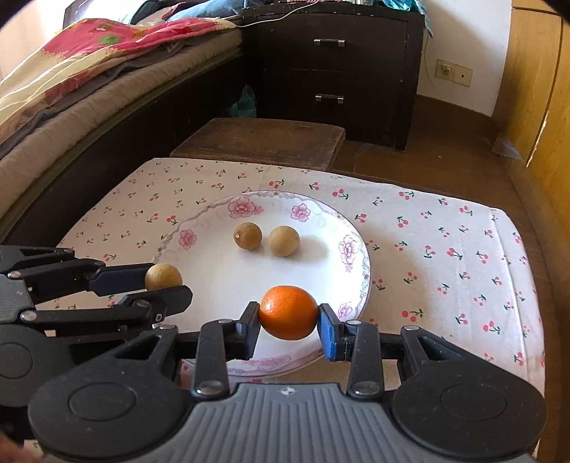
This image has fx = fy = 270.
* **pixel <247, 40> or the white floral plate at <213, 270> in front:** The white floral plate at <213, 270>.
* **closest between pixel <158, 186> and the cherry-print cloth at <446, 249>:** The cherry-print cloth at <446, 249>.
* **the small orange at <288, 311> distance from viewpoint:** 12.9 centimeters.
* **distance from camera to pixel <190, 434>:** 4.0 centimeters.
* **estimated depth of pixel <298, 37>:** 62.1 centimeters.
